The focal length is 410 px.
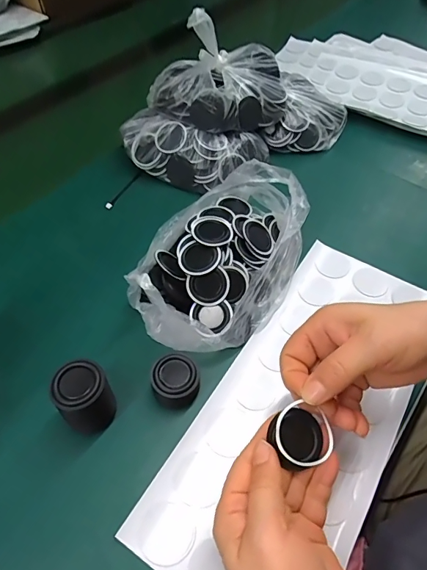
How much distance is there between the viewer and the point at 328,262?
1.407ft

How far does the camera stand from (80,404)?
28.8cm

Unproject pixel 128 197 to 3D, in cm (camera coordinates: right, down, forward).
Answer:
(-10.1, -10.3, 48.5)

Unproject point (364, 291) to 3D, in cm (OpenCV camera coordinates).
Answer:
(15.1, 0.7, 40.9)

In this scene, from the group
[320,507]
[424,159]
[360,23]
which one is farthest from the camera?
[360,23]

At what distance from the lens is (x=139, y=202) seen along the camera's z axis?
1.605 ft

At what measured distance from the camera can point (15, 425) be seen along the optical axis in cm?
33.5

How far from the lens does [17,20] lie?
74.3cm

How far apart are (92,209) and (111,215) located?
0.90 inches

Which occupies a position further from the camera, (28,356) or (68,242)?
(68,242)

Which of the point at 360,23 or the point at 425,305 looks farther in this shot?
the point at 360,23

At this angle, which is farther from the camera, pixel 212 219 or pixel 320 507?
pixel 212 219

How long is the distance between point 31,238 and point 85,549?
12.08 inches

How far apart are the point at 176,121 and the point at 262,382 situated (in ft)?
1.030

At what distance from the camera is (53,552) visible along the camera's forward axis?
282 millimetres

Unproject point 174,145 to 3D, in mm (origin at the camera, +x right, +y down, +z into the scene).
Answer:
(-45, -161, 472)

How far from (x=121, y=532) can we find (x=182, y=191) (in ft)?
1.166

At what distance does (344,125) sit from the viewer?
55.2 centimetres

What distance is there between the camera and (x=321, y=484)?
0.271 m

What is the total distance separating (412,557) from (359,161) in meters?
0.438

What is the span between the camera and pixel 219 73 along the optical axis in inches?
18.74

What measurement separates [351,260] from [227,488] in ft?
0.886

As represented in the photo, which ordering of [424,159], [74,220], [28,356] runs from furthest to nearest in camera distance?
[424,159], [74,220], [28,356]
